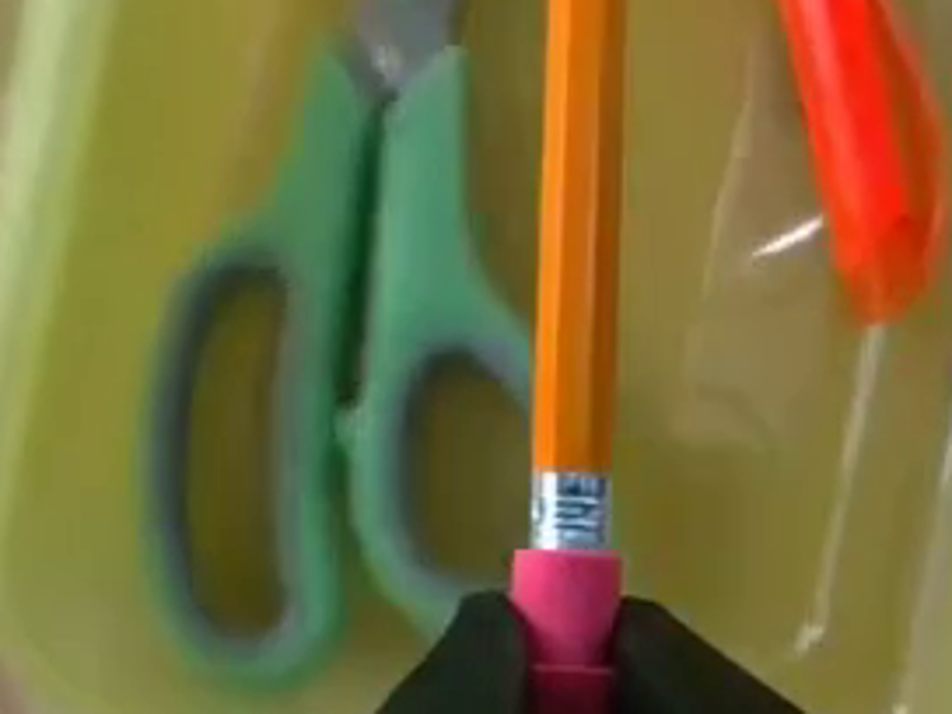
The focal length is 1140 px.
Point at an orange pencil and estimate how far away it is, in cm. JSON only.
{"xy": [575, 155], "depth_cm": 10.2}
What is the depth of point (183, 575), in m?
0.173
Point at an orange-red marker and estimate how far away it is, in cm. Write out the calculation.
Location: (841, 64)
Opposite edges: (795, 78), (919, 52)
Size in the image = sqrt((919 - 795)^2 + (78 - 52)^2) = 127 px
Real size: about 1.8 cm
Distance from the camera = focal length * real size / size in the image = 1140 * 1.8 / 127 = 16.2 cm
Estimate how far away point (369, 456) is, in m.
0.168
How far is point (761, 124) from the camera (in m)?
0.179
